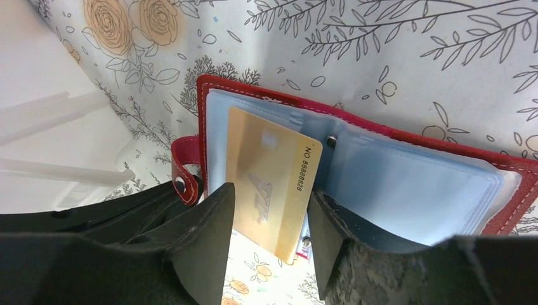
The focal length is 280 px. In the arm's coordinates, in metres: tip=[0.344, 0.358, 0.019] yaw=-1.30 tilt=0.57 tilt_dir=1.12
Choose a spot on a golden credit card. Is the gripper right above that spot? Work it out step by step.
Golden credit card: at (273, 155)
Spot straight below the gripper: (270, 189)
Error right in the picture ≈ 0.003 m
Error up in the picture ≈ 0.022 m
Picture right, in the arm's axes = (cos(yaw), sin(yaw)) = (cos(-1.30), sin(-1.30)) = (0.267, -0.964)
Picture up, in the arm's axes = (-sin(yaw), cos(yaw)) = (0.964, 0.267)
Move = error right * picture right + error up * picture up = 0.003 * (0.267, -0.964) + 0.022 * (0.964, 0.267) = (0.022, 0.003) m
Goal = tip + move = (0.344, 0.358) + (0.022, 0.003) = (0.366, 0.361) m
Length of the move = sqrt(0.022^2 + 0.003^2) = 0.022 m
Lined up (within 0.02 m)? 0.022 >= 0.02, so no
